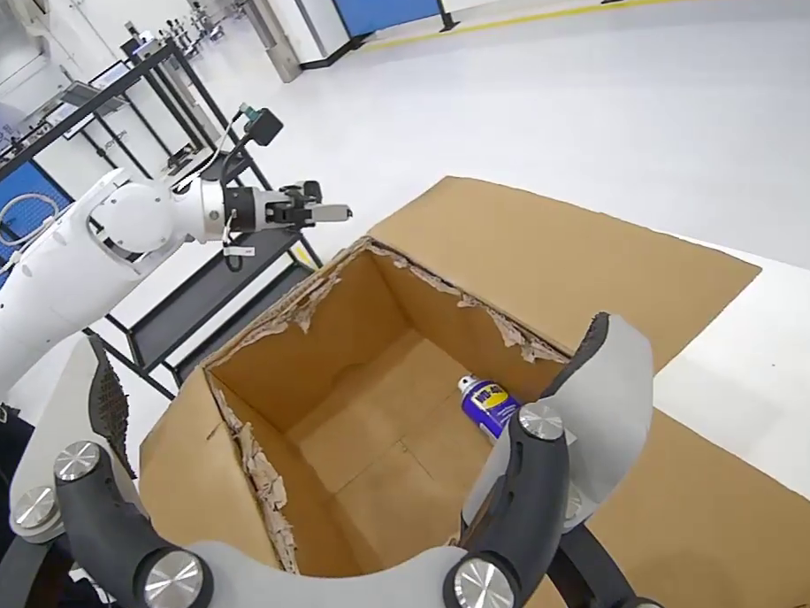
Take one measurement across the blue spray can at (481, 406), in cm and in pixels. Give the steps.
Actual size: about 4.2 cm
Edge pixels: (470, 418), (500, 386)
Apparent size = sqrt((500 - 470)^2 + (418 - 386)^2) = 44 px
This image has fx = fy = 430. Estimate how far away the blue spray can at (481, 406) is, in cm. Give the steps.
Distance = focal length * actual size / apparent size = 430 * 4.2 / 44 = 41.0 cm
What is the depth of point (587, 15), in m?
2.481
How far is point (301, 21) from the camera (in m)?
4.305
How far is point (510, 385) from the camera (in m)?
0.393
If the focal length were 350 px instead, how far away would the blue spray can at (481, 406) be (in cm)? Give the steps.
Distance = focal length * actual size / apparent size = 350 * 4.2 / 44 = 33.4 cm
